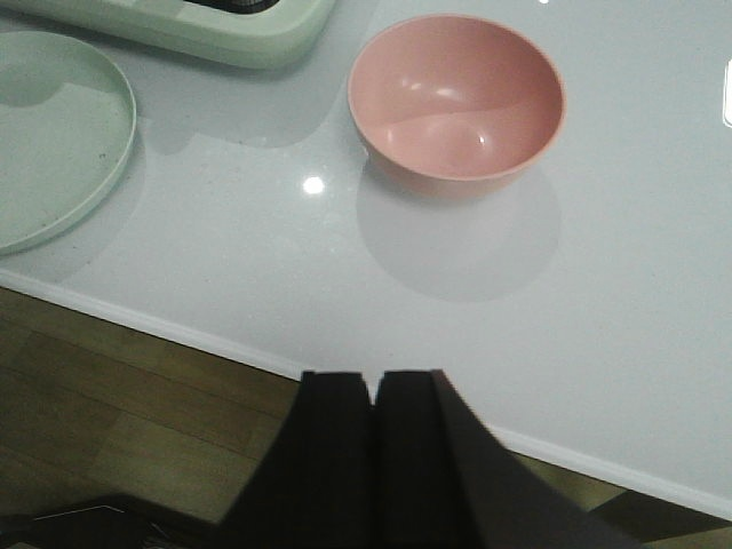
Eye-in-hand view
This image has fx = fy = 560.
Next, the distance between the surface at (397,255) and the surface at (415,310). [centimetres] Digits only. 4.0
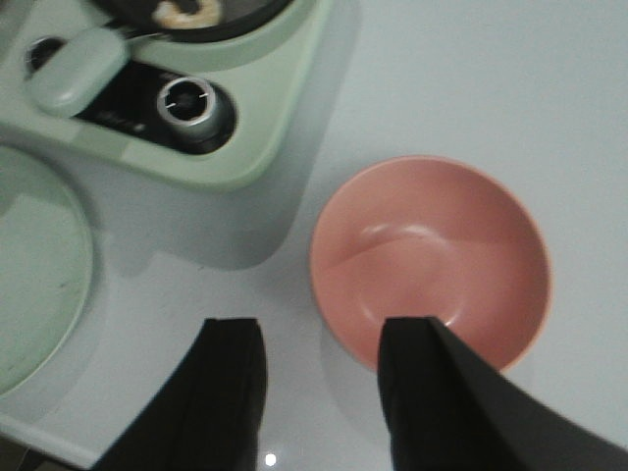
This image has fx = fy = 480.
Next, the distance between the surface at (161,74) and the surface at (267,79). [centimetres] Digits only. 6.7
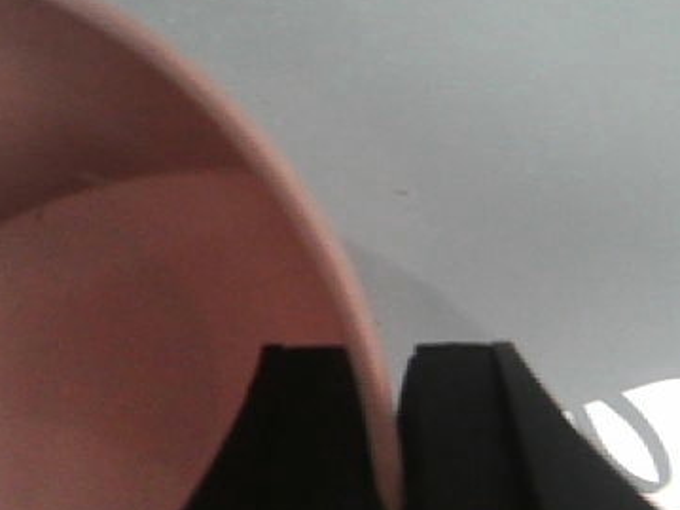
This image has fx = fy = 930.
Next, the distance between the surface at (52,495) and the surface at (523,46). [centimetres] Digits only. 12.3
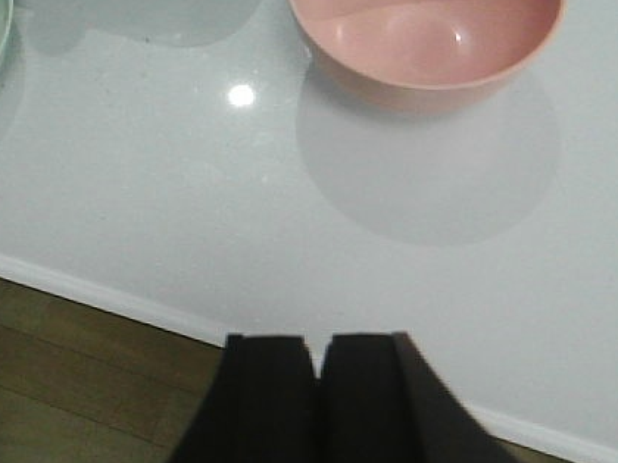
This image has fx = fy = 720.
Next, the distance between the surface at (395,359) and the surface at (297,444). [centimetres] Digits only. 2.4
